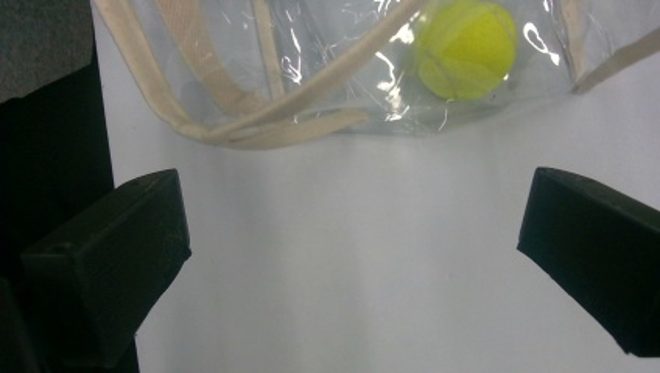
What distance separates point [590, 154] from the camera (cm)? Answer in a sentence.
From where the picture was taken, point [590, 154] is about 26.6 centimetres away.
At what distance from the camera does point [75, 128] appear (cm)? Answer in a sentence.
The distance between the lens and point [75, 128] is 37.7 centimetres.
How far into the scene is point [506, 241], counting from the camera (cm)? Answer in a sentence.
Seen from the camera, point [506, 241] lies at a depth of 26.2 centimetres.
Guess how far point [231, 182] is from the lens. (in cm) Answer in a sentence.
Along the camera's viewing axis, point [231, 182] is 26.8 centimetres out.
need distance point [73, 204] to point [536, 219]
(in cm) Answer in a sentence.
Point [73, 204] and point [536, 219] sit about 43.2 centimetres from each other.
